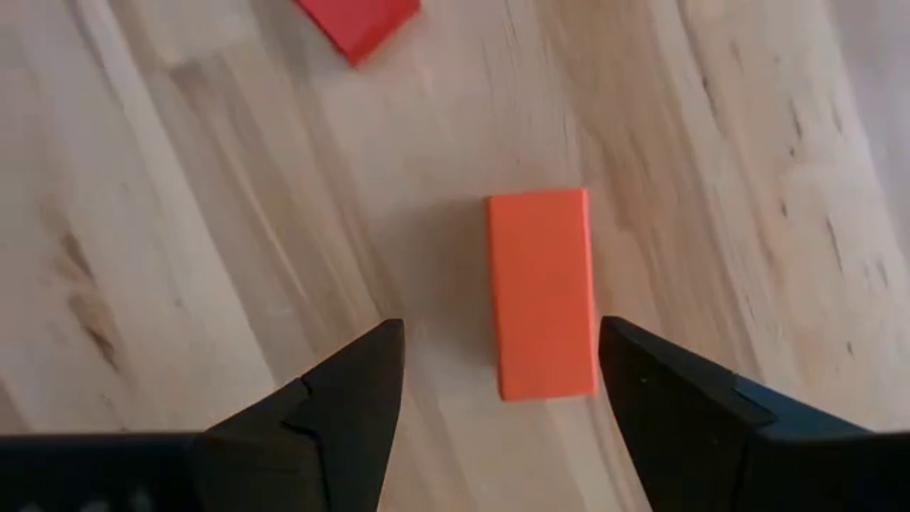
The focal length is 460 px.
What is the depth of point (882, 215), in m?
0.164
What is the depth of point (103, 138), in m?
0.161
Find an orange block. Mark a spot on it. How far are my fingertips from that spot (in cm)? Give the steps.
Where the fingertips would meet: pixel (509, 335), depth ≈ 10.9 cm
Orange block: pixel (541, 293), depth ≈ 12.9 cm
Forward = object depth - fingertip depth = 12.9 - 10.9 = 2.0 cm
Right of the fingertips ≈ 1.1 cm
Down from the fingertips ≈ -0.8 cm
Total distance = sqrt(forward^2 + right^2 + down^2) = sqrt(2.0^2 + 1.1^2 + (-0.8)^2) = 2.4 cm
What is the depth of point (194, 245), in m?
0.166
